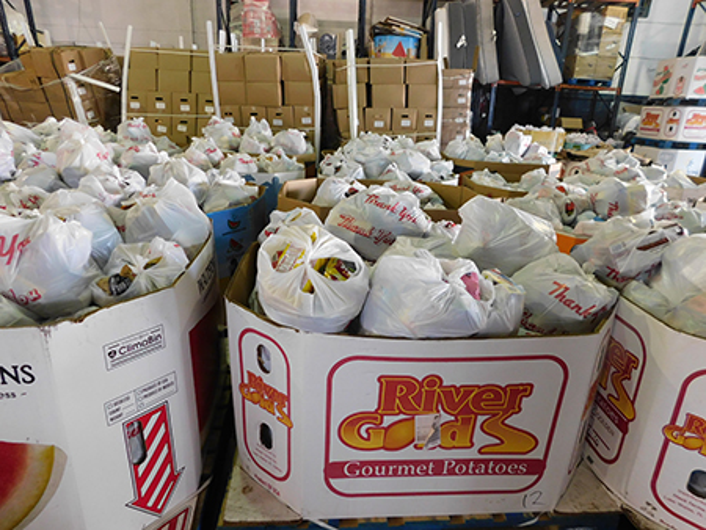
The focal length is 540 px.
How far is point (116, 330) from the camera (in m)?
1.519
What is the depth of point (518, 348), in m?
1.546
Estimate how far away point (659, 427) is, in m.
1.648
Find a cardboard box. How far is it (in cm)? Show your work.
Position in the image: (389, 417)
Edge pixels: (236, 402), (581, 430)
Size in pixels = √((581 - 236)² + (430 - 402)²) = 346 px
Real size ≈ 107.0 cm
Depth = focal length · real size / size in pixels = 540 · 107.0 / 346 = 167.0 cm
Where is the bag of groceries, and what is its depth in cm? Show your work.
Position in the image: (311, 279)
Edge pixels: (261, 246), (360, 311)
Size in pixels = √((360 - 261)² + (311 - 246)²) = 118 px
Real size ≈ 33.3 cm
Depth = focal length · real size / size in pixels = 540 · 33.3 / 118 = 152.4 cm
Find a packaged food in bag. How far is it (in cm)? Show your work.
Position in the image: (425, 297)
Edge pixels: (367, 298), (493, 297)
Size in pixels = √((493 - 367)² + (298 - 297)²) = 126 px
Real size ≈ 36.0 cm
Depth = focal length · real size / size in pixels = 540 · 36.0 / 126 = 154.3 cm
